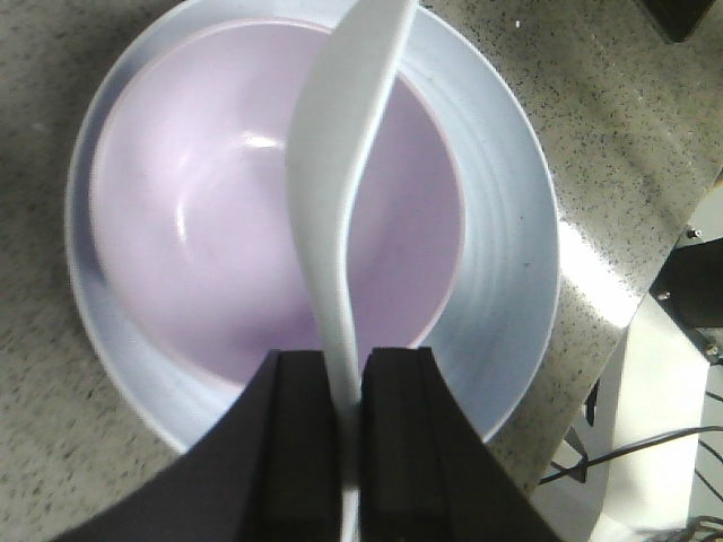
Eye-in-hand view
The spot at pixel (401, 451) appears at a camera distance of 84 mm.
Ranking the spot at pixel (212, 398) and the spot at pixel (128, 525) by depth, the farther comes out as the spot at pixel (212, 398).
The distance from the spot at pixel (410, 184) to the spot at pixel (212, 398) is 118 mm.
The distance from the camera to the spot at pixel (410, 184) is 234 mm.
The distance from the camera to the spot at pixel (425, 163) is 229 mm.
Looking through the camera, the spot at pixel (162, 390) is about 210 mm away.
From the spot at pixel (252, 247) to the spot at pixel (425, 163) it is 84 mm.
